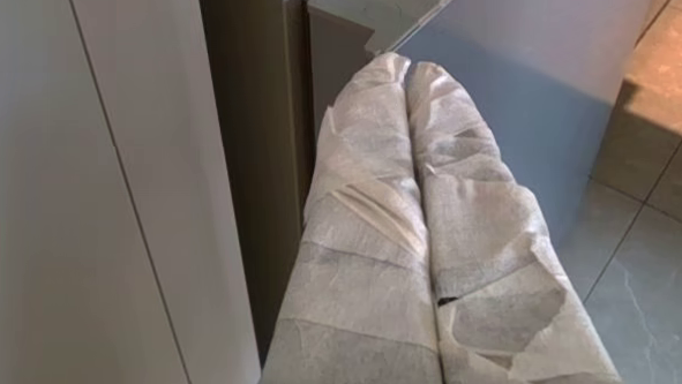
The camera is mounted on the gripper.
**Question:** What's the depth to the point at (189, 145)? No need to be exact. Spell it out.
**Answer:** Three hundred seventy-seven millimetres.

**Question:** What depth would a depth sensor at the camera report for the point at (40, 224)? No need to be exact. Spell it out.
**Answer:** Three hundred two millimetres.

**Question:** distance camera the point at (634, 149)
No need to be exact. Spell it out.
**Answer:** One thousand three hundred thirty-three millimetres.

